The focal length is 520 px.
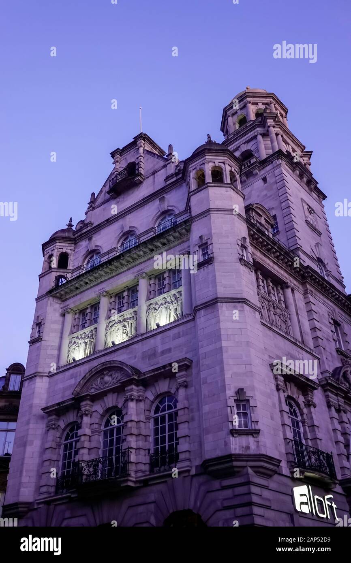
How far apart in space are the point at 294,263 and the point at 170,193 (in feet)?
29.6

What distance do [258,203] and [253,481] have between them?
2228cm

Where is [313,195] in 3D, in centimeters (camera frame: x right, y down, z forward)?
(1163, -720, 4356)

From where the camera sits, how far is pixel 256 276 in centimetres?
2873

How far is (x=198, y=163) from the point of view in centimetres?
3017

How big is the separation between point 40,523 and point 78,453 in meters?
3.69

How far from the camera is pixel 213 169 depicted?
99.9 feet

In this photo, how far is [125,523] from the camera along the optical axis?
22453 mm

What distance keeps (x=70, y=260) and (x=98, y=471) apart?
17.1 metres

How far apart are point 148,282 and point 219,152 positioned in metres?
8.61

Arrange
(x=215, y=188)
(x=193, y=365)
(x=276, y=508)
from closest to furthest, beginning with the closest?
(x=276, y=508) → (x=193, y=365) → (x=215, y=188)

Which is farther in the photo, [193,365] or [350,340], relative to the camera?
[350,340]

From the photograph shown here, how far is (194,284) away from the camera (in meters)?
26.2

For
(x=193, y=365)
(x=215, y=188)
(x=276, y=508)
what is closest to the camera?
(x=276, y=508)

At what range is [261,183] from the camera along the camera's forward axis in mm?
40469

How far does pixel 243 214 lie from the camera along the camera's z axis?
28.3m

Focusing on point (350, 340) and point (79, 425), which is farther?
point (350, 340)

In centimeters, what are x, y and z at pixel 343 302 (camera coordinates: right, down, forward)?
(1171, 149, 3622)

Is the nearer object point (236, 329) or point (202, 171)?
point (236, 329)

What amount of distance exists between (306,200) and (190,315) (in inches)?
809

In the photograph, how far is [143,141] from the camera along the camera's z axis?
39625mm

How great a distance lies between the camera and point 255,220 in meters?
33.0

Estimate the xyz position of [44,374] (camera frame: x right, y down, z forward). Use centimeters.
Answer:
(-782, 554, 3100)
